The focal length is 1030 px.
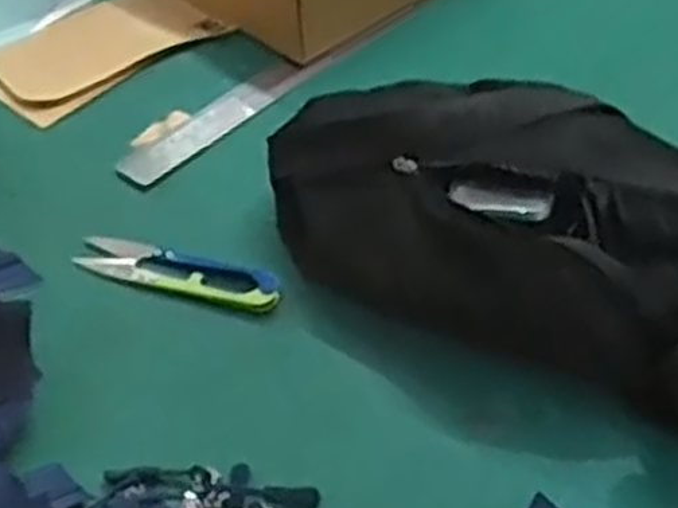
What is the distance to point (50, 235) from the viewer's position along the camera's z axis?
1.933 ft

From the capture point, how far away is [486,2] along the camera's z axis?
0.769m

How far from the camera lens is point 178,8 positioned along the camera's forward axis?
0.750 meters

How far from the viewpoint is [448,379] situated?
19.86 inches

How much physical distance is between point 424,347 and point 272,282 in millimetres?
92

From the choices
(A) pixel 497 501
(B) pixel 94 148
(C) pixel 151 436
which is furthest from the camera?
(B) pixel 94 148

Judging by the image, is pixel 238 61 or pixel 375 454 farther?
pixel 238 61

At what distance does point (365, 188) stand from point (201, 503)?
0.573 ft

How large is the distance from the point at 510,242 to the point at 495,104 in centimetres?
8.7

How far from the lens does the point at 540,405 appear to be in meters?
0.489

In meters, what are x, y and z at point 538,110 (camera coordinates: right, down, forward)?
(0.103, -0.074, 0.530)

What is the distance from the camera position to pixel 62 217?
1.971 feet

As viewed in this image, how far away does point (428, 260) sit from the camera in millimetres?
508

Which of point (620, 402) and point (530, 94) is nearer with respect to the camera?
point (620, 402)

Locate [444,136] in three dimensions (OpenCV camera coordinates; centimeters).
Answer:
(5.4, -6.0, 52.9)

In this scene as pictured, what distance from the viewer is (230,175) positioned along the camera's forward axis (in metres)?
0.621

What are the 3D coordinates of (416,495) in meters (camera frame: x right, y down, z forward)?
(0.035, 0.110, 0.468)

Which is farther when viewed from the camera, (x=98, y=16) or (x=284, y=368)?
(x=98, y=16)

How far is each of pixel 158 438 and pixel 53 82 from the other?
0.291m

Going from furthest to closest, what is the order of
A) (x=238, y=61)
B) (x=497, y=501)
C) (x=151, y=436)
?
(x=238, y=61) → (x=151, y=436) → (x=497, y=501)

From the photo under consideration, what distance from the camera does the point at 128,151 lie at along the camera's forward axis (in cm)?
64.2

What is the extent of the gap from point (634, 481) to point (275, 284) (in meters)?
0.210

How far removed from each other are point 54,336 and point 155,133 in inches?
6.51
